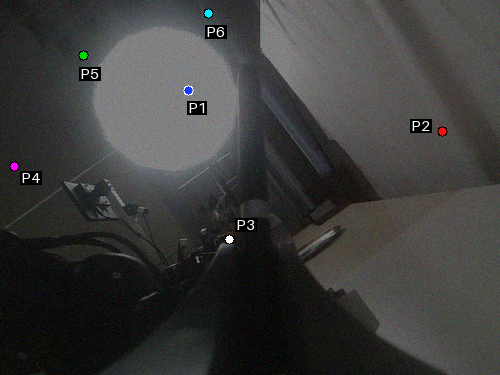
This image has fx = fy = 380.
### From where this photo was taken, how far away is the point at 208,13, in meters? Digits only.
3.16

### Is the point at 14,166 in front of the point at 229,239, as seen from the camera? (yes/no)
no

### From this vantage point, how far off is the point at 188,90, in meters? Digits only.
2.40

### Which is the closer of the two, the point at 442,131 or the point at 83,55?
point at 442,131

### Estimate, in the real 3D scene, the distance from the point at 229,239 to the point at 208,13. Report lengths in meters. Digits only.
2.12

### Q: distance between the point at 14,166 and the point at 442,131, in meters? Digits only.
2.92

